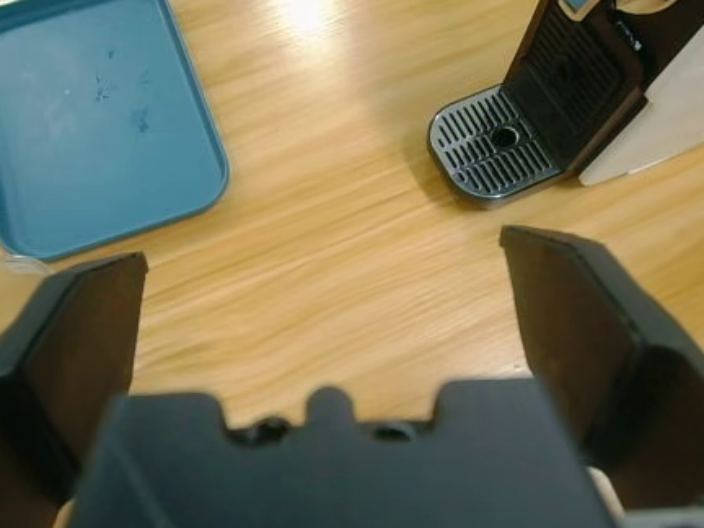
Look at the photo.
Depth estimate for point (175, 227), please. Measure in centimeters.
34.4 cm
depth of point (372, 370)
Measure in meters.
0.320 m
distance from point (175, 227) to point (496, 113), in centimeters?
24.8 cm
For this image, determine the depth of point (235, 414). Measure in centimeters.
30.2 cm
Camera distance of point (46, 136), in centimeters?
36.1 cm
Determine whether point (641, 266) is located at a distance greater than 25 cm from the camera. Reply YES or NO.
YES
